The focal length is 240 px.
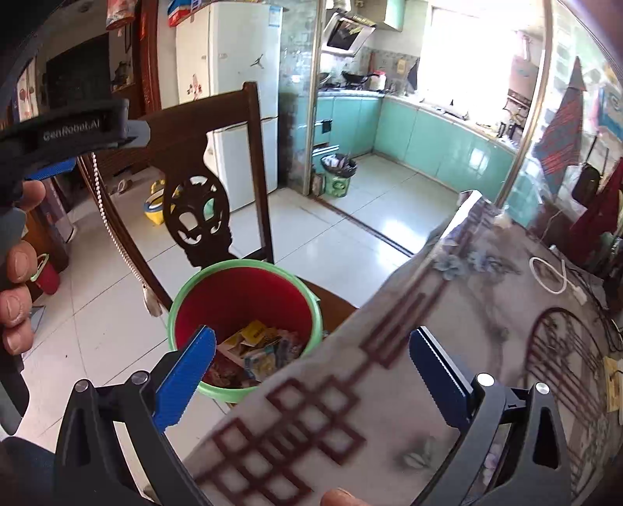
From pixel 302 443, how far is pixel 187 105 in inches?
22.12

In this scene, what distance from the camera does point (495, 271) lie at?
34.3 cm

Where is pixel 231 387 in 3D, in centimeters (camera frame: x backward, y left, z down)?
(-40.1, 15.7, 24.3)

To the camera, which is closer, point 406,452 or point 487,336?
point 406,452

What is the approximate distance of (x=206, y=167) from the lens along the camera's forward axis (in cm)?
45.1

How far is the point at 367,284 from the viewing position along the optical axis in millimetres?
1267

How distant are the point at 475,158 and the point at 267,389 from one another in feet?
8.555

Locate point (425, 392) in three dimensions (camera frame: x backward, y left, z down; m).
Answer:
(-0.208, -0.121, 0.139)

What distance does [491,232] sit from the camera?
0.423m

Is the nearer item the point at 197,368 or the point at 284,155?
the point at 197,368

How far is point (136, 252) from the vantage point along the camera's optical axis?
0.374 m

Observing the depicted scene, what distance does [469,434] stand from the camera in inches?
1.64

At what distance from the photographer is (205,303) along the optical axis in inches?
16.18

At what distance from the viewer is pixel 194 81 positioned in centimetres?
100.3

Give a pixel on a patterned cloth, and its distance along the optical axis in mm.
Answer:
(389, 389), 211 mm

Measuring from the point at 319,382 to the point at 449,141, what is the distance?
2593 millimetres

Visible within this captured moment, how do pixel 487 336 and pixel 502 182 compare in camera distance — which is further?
pixel 502 182

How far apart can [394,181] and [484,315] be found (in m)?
2.138
